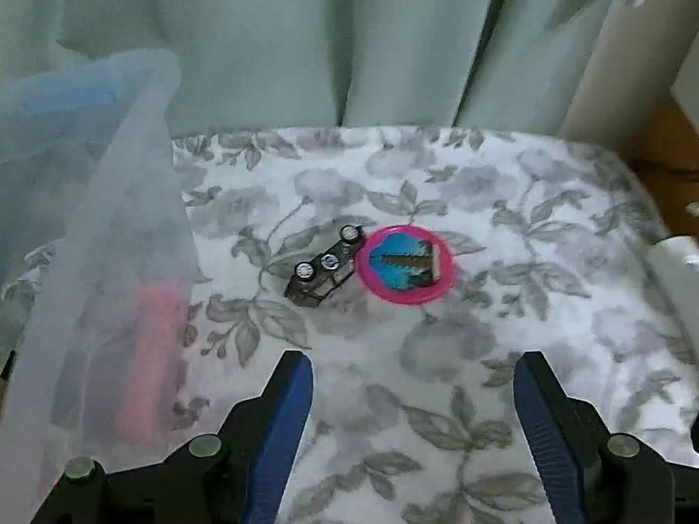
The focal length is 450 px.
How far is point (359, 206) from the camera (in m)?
0.366
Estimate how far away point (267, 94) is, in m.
0.372
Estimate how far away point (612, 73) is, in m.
0.399
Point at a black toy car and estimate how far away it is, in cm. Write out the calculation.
Pixel: (317, 276)
Edges: (290, 299), (364, 235)
Size in pixels = sqrt((364 - 290)**2 + (299 - 235)**2) = 98 px
Real size ~ 6.8 cm
Depth = focal length * real size / size in pixels = 450 * 6.8 / 98 = 31.2 cm
